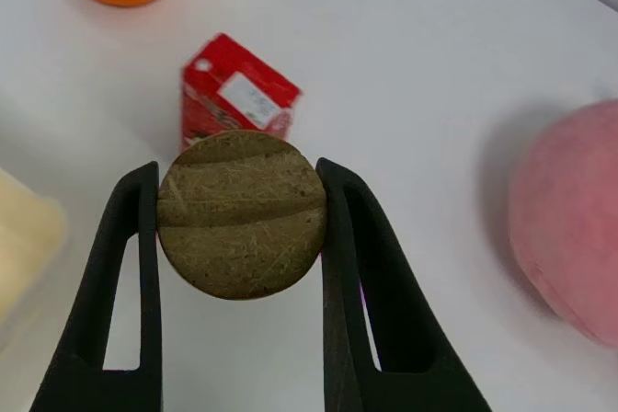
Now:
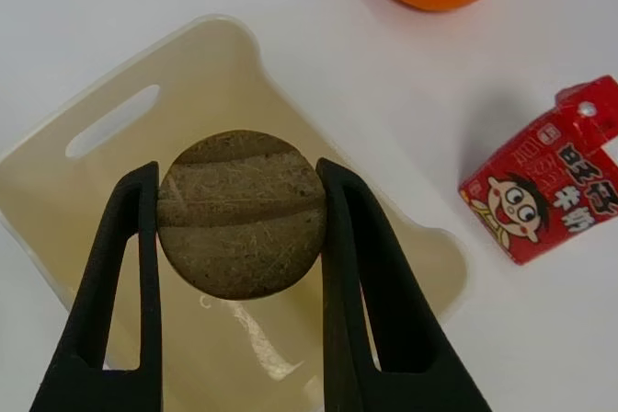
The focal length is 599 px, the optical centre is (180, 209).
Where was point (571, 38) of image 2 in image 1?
[260, 0]
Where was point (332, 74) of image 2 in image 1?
[58, 80]
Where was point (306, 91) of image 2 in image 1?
[37, 100]
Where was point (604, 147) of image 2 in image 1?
[220, 93]
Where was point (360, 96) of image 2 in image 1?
[86, 93]
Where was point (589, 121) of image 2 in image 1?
[208, 75]
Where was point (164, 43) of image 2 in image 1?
out of view
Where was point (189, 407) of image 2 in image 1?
out of view
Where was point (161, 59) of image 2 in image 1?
out of view
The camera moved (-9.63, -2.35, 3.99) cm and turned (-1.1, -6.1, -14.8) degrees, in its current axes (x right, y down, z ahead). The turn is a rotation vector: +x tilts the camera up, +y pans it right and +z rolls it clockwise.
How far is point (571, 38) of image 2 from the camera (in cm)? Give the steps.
Same point in image 1: (260, 0)
Lens distortion: small
Without the rotation = (260, 0) rotated by (1.1, 6.1, 14.8) degrees = (381, 18)
Shift in x = 381 - 571 = -190 px
Pixels from centre = 381 - 180 = 201 px
Depth = (focal length * move right - pixels from centre * move ahead) / shift = (599 * (-9.63) - 201 * 3.99) / (-190) = (-5768.37 - 801.99) / (-190) = -6570.36 / (-190) = 34.6 cm
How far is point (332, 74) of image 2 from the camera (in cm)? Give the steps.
Same point in image 1: (58, 80)
Lens distortion: small
Without the rotation = (58, 80) rotated by (1.1, 6.1, 14.8) degrees = (160, 51)
Shift in x = 160 - 332 = -172 px
Pixels from centre = 160 - 180 = -20 px
Depth = (focal length * move right - pixels from centre * move ahead) / shift = (599 * (-9.63) - (-20) * 3.99) / (-172) = (-5768.37 - (-79.8)) / (-172) = -5688.57 / (-172) = 33.1 cm
